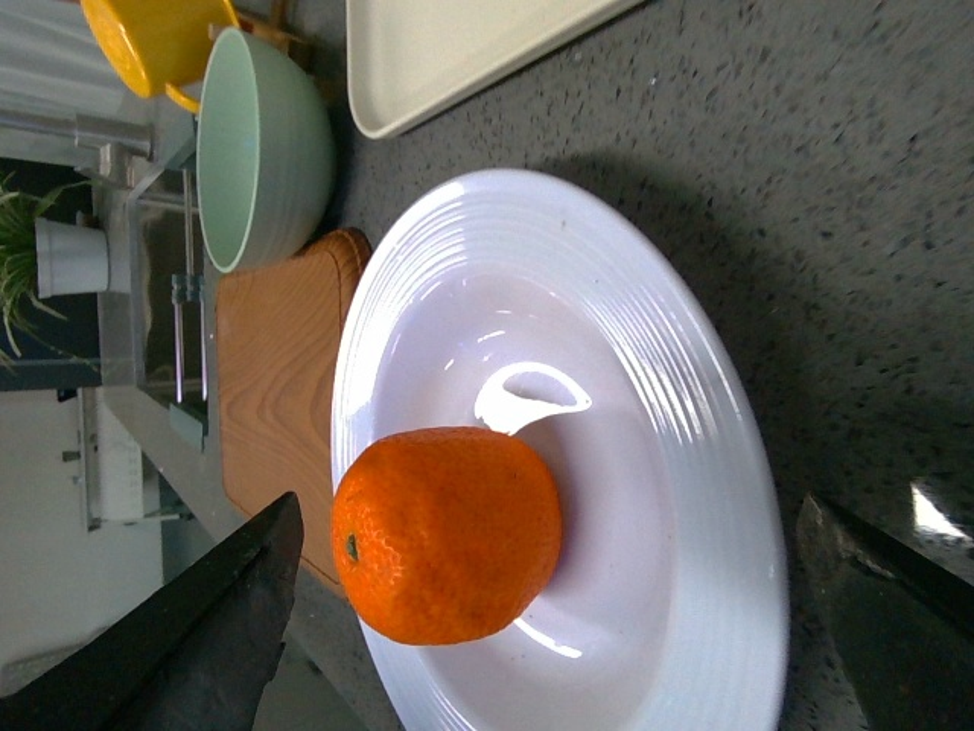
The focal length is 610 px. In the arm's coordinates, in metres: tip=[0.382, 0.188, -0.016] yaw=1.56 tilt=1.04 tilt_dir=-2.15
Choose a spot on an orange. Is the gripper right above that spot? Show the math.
Orange: at (445, 510)
Spot straight below the gripper: (710, 478)
Offset right in the image ≈ -0.069 m
Offset up in the image ≈ -0.019 m
Image right, in the arm's axes = (cos(yaw), sin(yaw)) = (cos(1.56), sin(1.56)) = (0.011, 1.000)
Image up, in the arm's axes = (-sin(yaw), cos(yaw)) = (-1.000, 0.011)
Move = offset right * image right + offset up * image up = -0.069 * (0.011, 1.000) + (-0.019) * (-1.000, 0.011) = (0.018, -0.069) m
Target = tip + move = (0.382, 0.188) + (0.018, -0.069) = (0.400, 0.119) m
Length of the move = sqrt(0.018^2 + (-0.069)^2) = 0.071 m
Lined up (within 0.02 m)? 0.071 >= 0.02, so no
